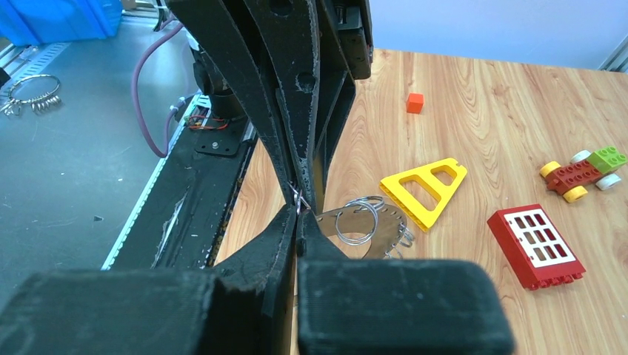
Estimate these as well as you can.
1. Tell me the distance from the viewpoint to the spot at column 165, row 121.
0.546 m.
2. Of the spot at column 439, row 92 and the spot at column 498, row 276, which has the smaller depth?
The spot at column 498, row 276.
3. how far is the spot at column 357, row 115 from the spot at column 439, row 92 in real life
0.176 m.
